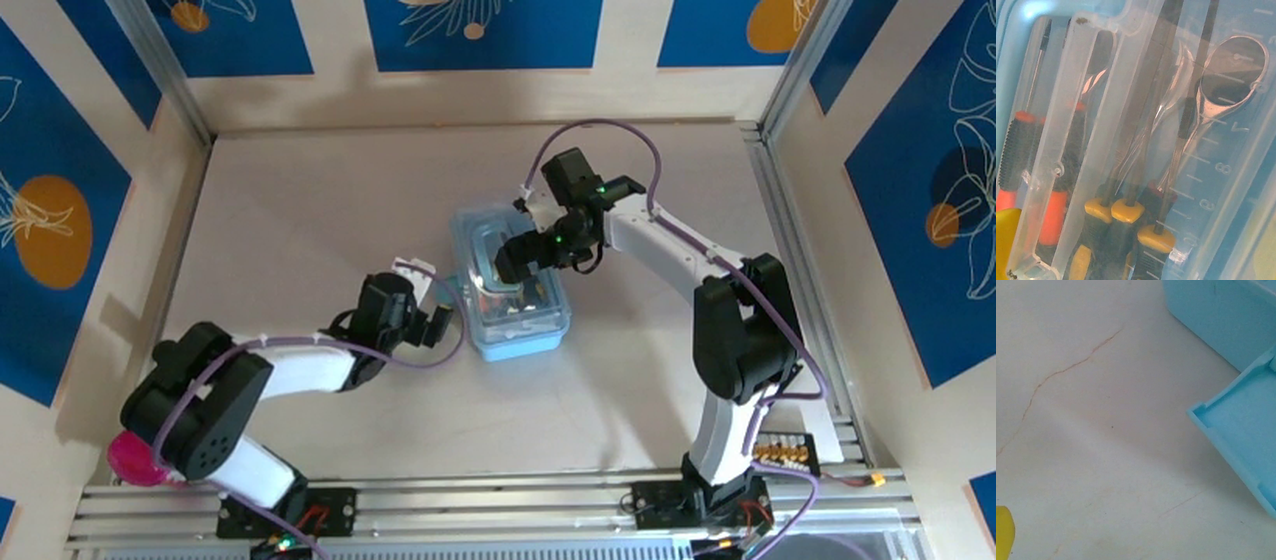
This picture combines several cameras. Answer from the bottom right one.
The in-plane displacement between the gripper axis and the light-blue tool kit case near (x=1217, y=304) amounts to 34 millimetres right and 66 millimetres up.
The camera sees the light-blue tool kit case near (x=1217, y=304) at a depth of 129 millimetres.
